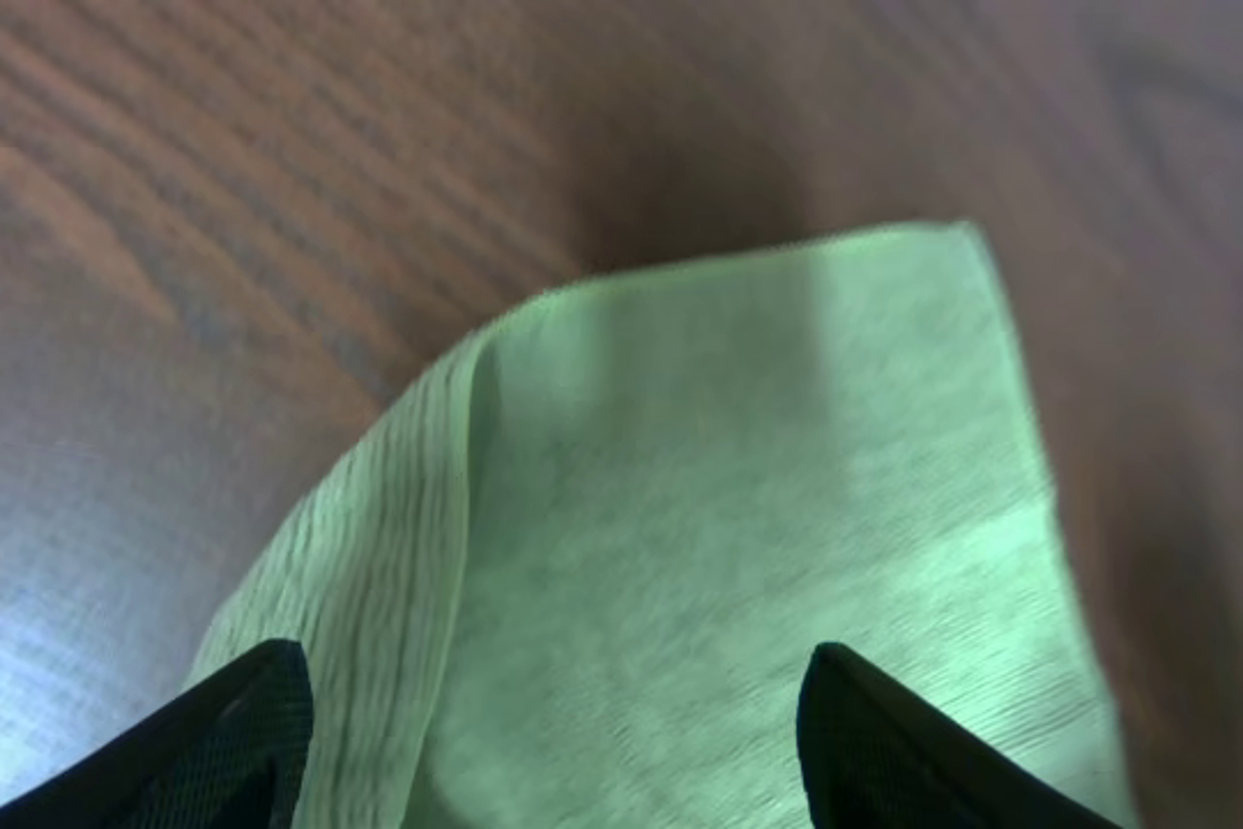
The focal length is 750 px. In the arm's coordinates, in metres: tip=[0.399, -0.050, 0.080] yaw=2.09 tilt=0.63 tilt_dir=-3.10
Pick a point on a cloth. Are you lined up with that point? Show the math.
Cloth: at (705, 475)
Where the gripper would land if lowered vertically: (427, 590)
Error right in the picture ≈ 0.075 m
Error up in the picture ≈ 0.029 m
Picture right, in the arm's axes = (cos(yaw), sin(yaw)) = (cos(2.09), sin(2.09)) = (-0.496, 0.868)
Picture up, in the arm's axes = (-sin(yaw), cos(yaw)) = (-0.868, -0.496)
Move = error right · picture right + error up · picture up = 0.075 · (-0.496, 0.868) + 0.029 · (-0.868, -0.496) = (-0.062, 0.051) m
Goal = tip + move = (0.399, -0.050) + (-0.062, 0.051) = (0.337, 0.001) m
Length of the move = √((-0.062)² + 0.051²) = 0.080 m
Lined up (within 0.02 m)? 0.080 ≥ 0.02, so no
